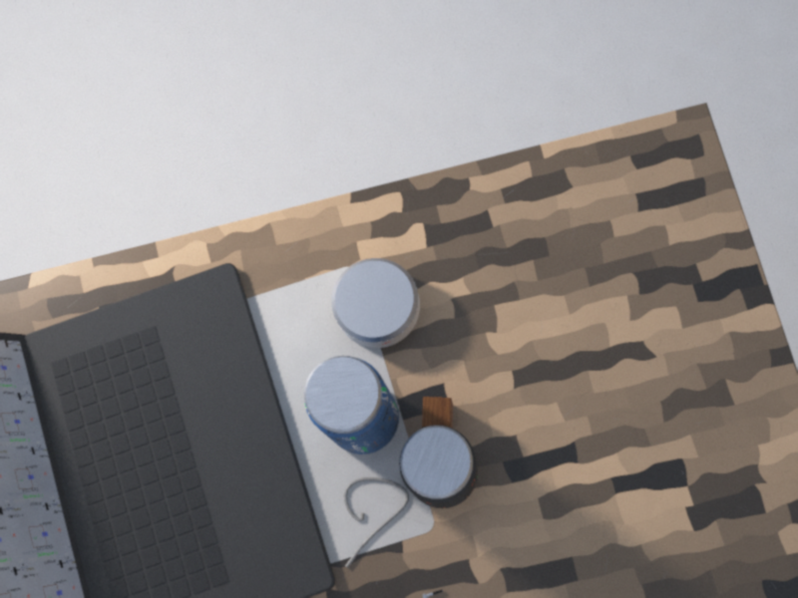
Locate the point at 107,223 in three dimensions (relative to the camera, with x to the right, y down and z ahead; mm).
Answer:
(-554, -143, 2079)

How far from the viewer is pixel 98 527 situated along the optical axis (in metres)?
1.05

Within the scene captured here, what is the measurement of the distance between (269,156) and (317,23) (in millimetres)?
291

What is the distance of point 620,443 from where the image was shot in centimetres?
104.1

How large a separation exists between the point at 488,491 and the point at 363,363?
20.4cm

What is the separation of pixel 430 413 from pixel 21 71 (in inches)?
59.19

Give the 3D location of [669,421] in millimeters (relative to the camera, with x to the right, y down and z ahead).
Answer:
(258, 116, 1042)

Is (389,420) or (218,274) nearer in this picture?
(389,420)

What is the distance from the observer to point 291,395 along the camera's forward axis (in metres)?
1.08

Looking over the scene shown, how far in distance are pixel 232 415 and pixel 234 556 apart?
135mm

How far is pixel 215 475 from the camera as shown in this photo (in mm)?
1057

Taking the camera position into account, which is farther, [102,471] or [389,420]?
[102,471]

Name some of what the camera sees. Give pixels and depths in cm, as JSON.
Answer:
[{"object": "can", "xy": [375, 302], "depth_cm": 106.2}, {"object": "block", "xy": [437, 412], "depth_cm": 102.2}]

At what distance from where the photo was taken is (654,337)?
1.06m

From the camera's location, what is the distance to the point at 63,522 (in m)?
1.05

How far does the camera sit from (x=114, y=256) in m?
1.14

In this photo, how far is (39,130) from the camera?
2.14 m

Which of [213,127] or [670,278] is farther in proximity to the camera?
[213,127]
